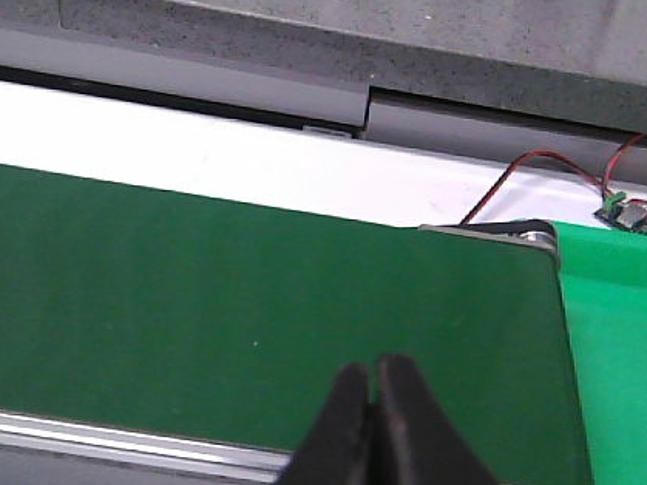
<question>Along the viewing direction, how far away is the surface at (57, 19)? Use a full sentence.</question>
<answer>Along the camera's viewing axis, the surface at (57, 19) is 54.6 centimetres out.</answer>
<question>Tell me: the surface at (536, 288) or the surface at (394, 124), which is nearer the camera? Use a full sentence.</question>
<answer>Of the surface at (536, 288) and the surface at (394, 124), nearest the camera position is the surface at (536, 288).</answer>
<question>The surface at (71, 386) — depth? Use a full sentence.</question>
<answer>From the viewpoint of this photo, the surface at (71, 386) is 31.4 centimetres away.</answer>
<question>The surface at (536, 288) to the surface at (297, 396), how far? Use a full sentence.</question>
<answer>Between the surface at (536, 288) and the surface at (297, 396), the distance is 14.1 centimetres.</answer>
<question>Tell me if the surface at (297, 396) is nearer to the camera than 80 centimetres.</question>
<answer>yes</answer>
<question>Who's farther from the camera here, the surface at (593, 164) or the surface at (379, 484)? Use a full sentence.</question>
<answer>From the camera's viewpoint, the farther of the surface at (593, 164) and the surface at (379, 484) is the surface at (593, 164).</answer>
